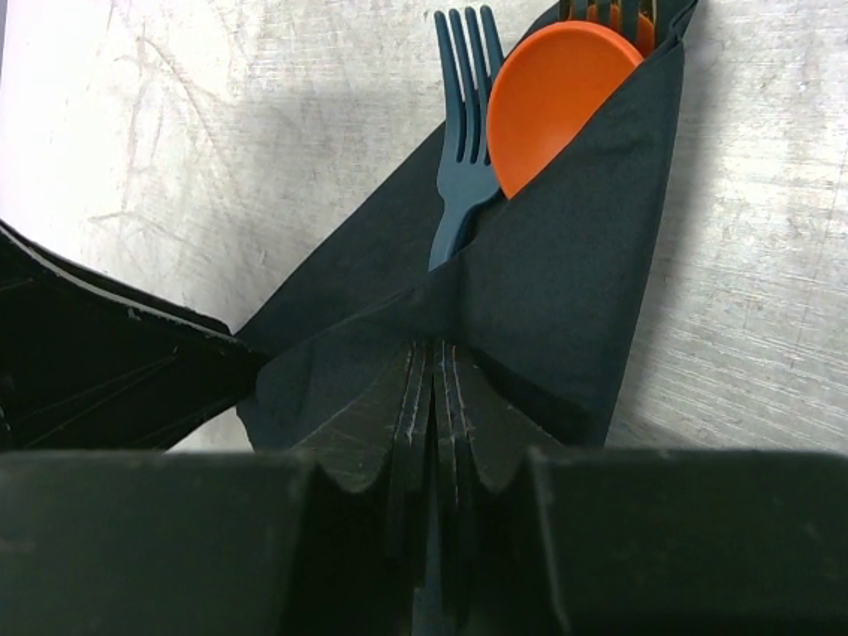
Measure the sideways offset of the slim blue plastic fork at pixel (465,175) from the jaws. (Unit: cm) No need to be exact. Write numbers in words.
Right one centimetre
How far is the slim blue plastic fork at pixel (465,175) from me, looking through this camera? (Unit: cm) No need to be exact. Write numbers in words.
Fifteen centimetres
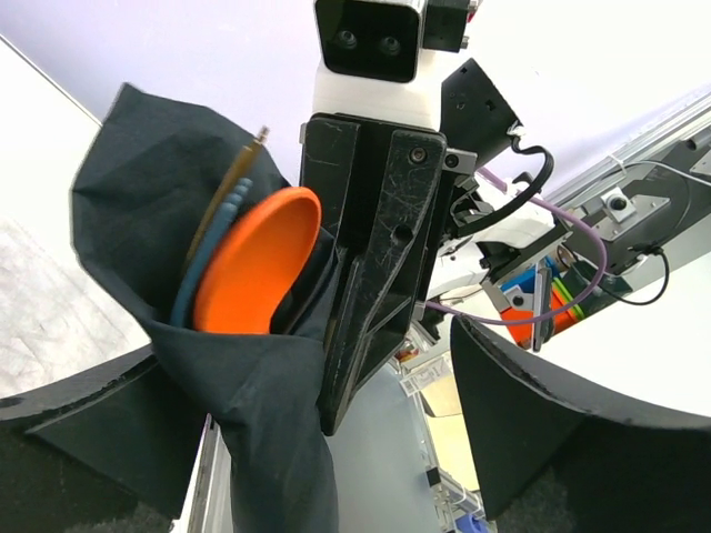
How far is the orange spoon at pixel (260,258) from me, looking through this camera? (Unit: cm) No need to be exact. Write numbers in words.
Nine centimetres
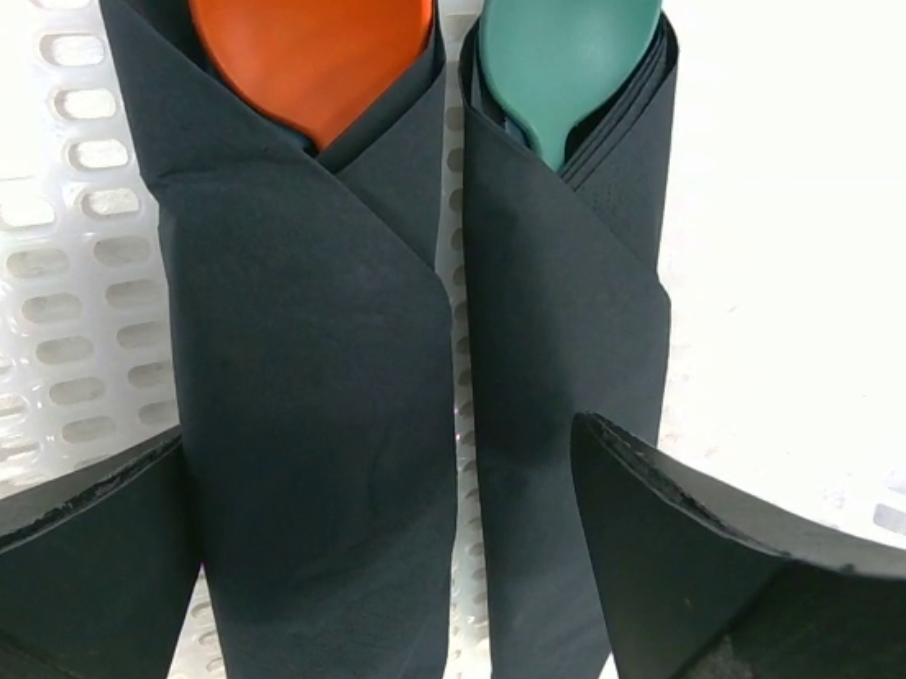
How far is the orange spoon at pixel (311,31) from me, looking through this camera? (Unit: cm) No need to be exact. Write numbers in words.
Ten centimetres
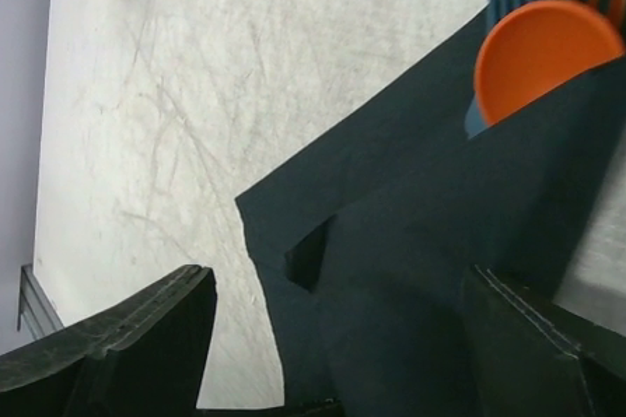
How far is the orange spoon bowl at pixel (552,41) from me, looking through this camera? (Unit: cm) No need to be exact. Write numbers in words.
Fifteen centimetres
